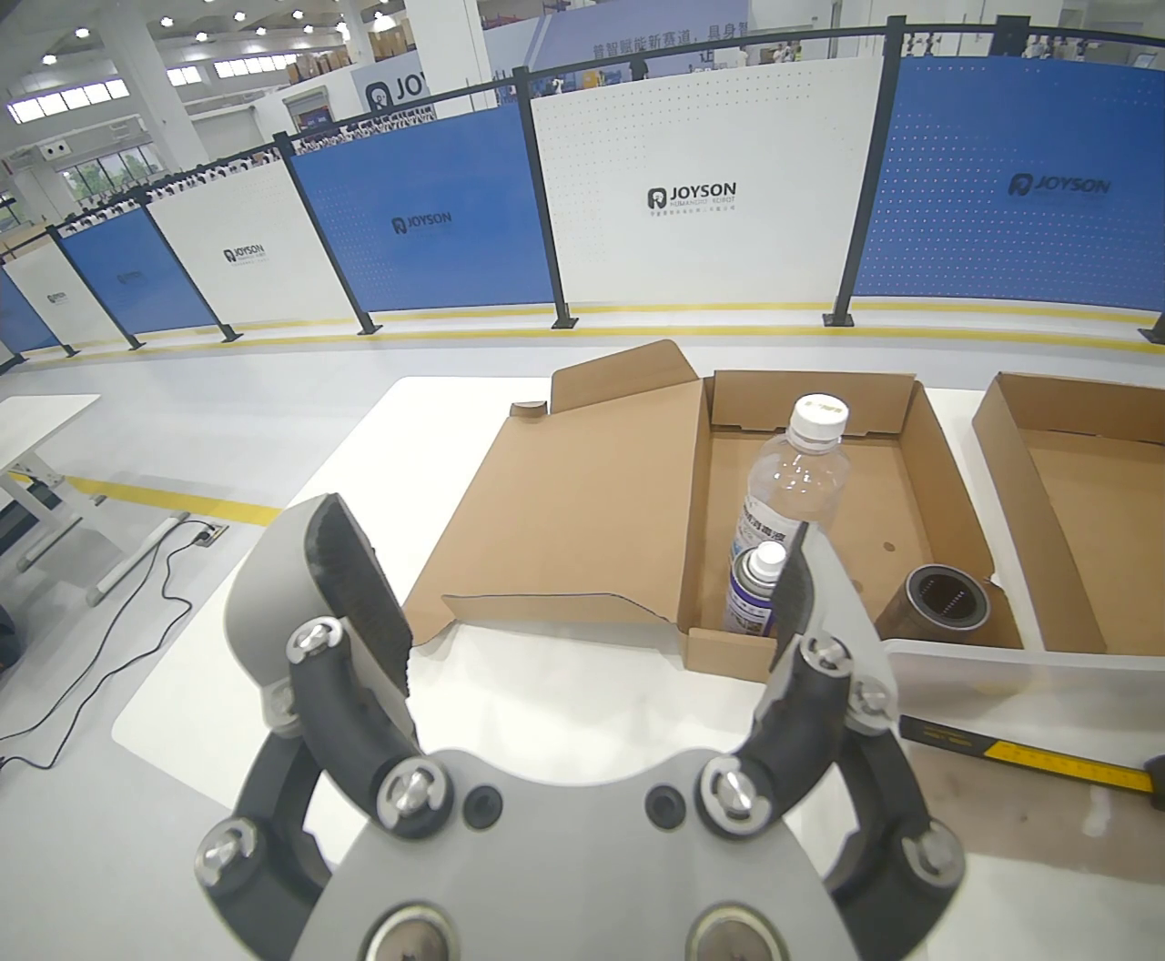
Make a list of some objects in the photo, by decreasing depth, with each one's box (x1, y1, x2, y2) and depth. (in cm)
1. blue barrier panel: [62, 209, 215, 334]; 316.3 cm
2. white barrier panel: [149, 162, 357, 326]; 278.0 cm
3. blue barrier panel: [292, 105, 552, 311]; 232.3 cm
4. white barrier panel: [532, 58, 881, 304]; 188.8 cm
5. open cardboard box: [405, 341, 1020, 681]; 40.9 cm
6. white table: [113, 378, 1165, 961]; 34.7 cm
7. dark cylindrical container: [875, 564, 990, 642]; 29.2 cm
8. small spray can: [724, 541, 786, 636]; 27.8 cm
9. clear plastic bottle: [732, 394, 850, 559]; 27.2 cm

